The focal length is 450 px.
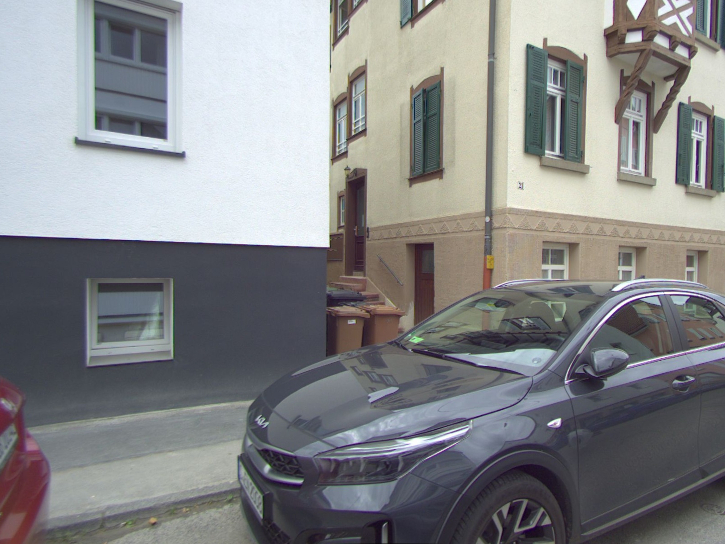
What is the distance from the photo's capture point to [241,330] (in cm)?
488

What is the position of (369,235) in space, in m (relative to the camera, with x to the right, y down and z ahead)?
(0.18, -0.86, 10.83)

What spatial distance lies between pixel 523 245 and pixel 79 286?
5.90 m

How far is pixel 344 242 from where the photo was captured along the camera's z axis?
12.2 metres

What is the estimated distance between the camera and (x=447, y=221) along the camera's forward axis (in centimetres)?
805

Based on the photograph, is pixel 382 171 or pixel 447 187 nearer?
pixel 447 187

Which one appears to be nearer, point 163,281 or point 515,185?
point 163,281

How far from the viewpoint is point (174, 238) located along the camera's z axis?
179 inches

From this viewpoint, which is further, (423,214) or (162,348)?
(423,214)

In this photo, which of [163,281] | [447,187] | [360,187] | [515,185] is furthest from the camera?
[360,187]

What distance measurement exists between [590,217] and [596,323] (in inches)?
249

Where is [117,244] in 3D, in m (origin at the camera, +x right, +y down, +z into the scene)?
(-2.30, -0.25, 4.38)

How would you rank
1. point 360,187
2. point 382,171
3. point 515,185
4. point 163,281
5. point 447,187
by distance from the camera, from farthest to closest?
point 360,187 > point 382,171 > point 447,187 > point 515,185 > point 163,281

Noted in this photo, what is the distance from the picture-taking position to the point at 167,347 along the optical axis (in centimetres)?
451

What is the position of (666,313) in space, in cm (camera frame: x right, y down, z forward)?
(190, 25, 266)

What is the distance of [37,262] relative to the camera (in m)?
4.08

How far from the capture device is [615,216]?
8168 mm

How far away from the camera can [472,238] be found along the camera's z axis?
746cm

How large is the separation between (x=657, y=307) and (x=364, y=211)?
8.55m

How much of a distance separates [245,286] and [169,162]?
139 centimetres

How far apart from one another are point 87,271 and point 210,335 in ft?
4.04

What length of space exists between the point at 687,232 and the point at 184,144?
10.2 meters

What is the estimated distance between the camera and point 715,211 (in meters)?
10.0
